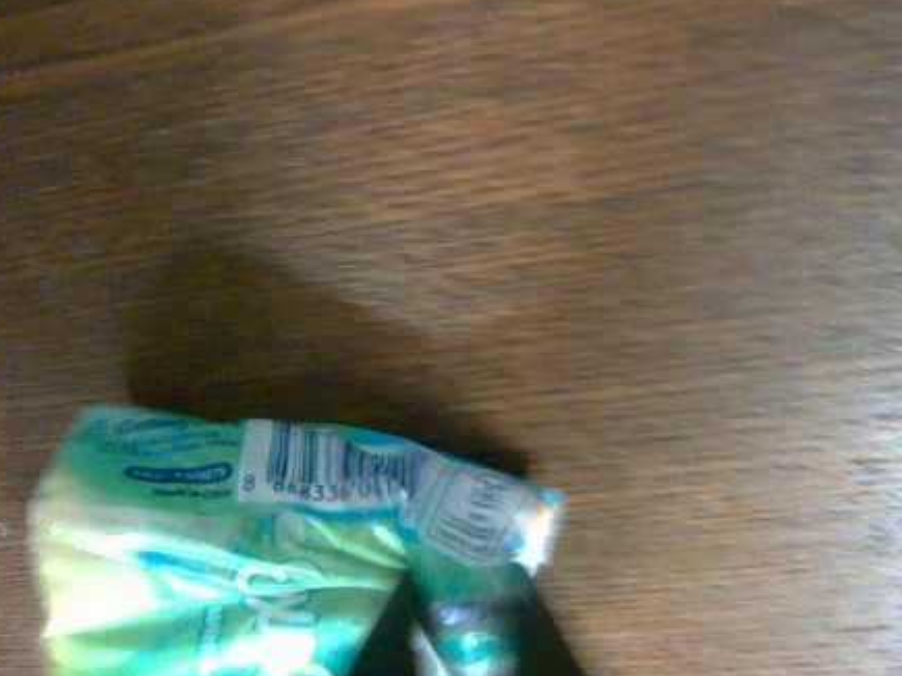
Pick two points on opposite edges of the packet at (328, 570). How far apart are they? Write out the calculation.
Actual size: about 7.0 cm
Endpoints: (36, 570), (540, 570)
Size in the image = 540 - 36 = 504 px
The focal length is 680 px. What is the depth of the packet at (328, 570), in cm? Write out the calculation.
Depth = focal length * actual size / size in the image = 680 * 7.0 / 504 = 9.4 cm
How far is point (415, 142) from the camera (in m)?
0.083
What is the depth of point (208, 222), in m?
0.092
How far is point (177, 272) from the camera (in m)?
0.096
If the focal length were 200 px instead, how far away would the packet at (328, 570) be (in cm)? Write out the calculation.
Depth = focal length * actual size / size in the image = 200 * 7.0 / 504 = 2.8 cm
